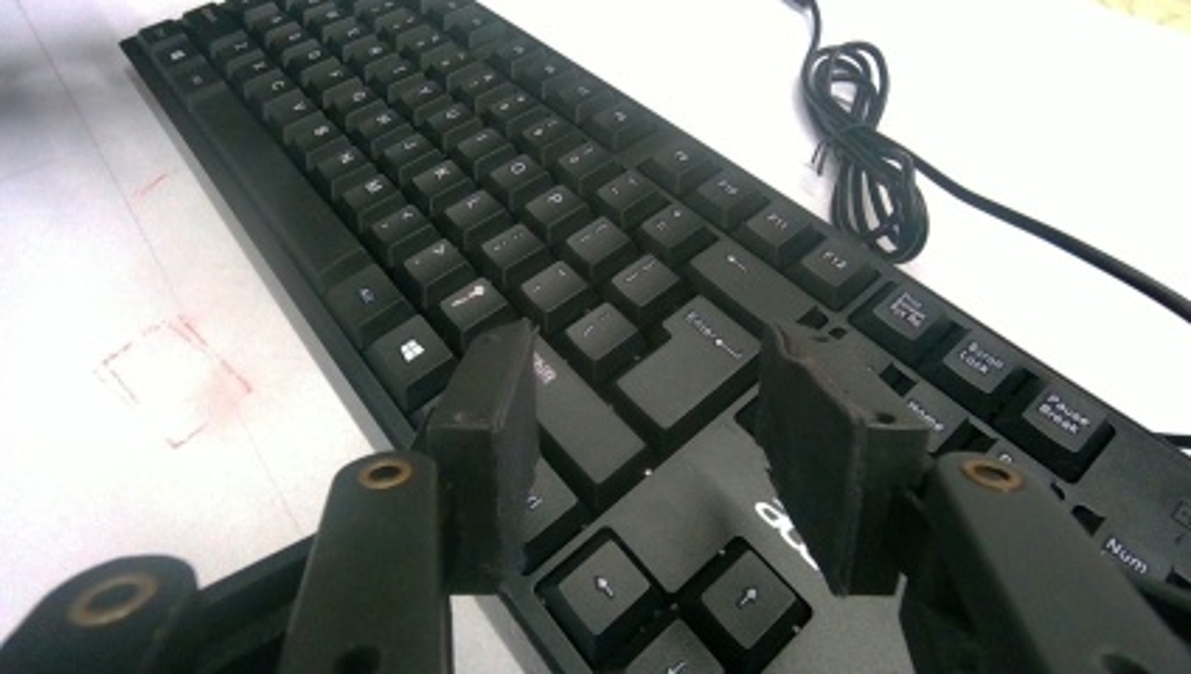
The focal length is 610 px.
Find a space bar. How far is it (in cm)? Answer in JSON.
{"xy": [330, 254], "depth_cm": 17.1}
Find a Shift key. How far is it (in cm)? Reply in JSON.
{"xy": [681, 386], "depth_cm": 14.0}
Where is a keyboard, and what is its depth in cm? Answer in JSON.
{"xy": [462, 192], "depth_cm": 18.3}
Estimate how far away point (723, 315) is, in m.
0.150
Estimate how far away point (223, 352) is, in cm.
17.5
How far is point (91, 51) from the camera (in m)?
0.277
